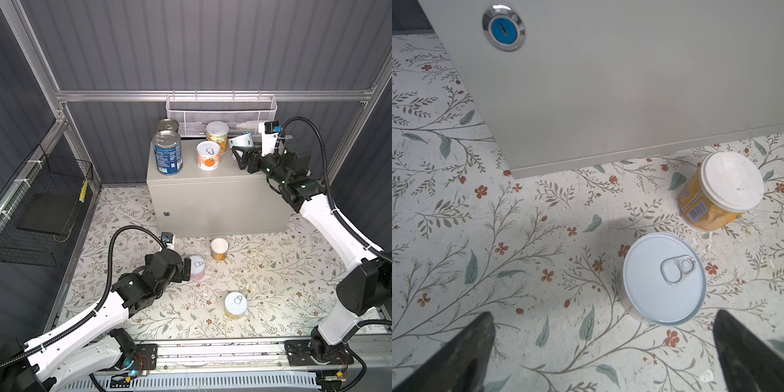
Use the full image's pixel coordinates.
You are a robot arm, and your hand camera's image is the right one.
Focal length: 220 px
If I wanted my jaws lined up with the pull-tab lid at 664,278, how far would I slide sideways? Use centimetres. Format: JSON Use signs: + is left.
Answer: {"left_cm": -5.7}
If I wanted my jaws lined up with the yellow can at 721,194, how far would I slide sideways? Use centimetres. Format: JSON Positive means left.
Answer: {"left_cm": -12.0}
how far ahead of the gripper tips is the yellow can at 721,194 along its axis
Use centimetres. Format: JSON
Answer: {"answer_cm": 13.5}
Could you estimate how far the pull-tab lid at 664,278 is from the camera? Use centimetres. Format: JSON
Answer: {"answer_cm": 19.8}
